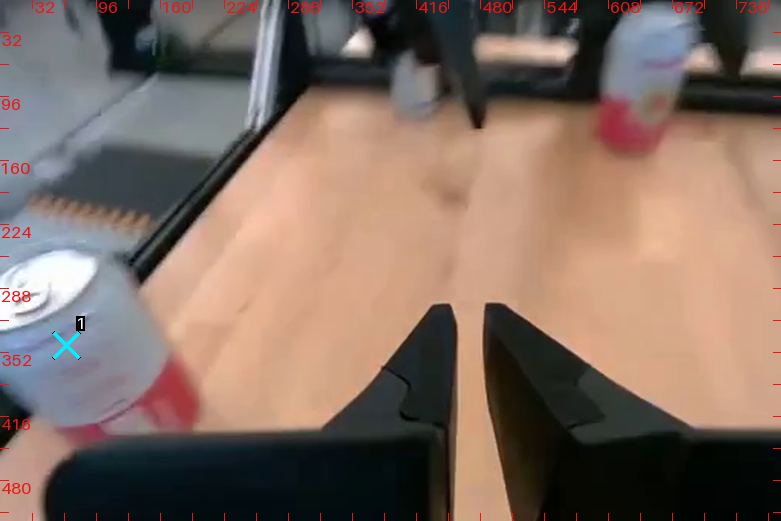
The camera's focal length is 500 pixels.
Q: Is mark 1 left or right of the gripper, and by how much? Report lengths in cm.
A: Maybe 15.9 centimetres to the left.
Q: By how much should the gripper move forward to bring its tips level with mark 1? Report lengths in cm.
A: Around 8.3 centimetres to go.
